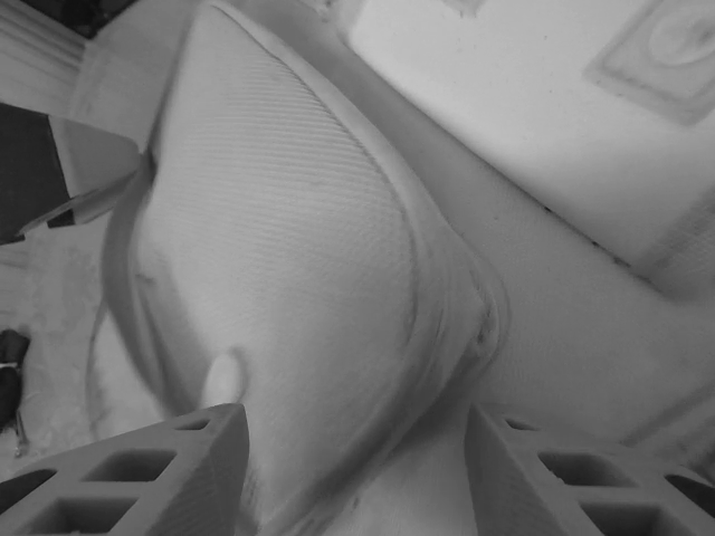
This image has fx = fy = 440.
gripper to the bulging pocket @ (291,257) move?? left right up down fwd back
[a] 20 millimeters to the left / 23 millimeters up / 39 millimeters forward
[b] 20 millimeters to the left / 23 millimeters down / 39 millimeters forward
a
